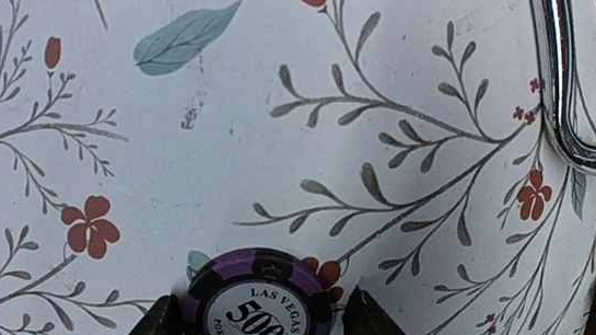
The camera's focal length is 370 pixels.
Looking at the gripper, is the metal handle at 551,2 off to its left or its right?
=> right
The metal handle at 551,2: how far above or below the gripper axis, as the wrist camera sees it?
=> up by 8.3 cm
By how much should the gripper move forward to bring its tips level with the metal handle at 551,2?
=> 2.3 cm
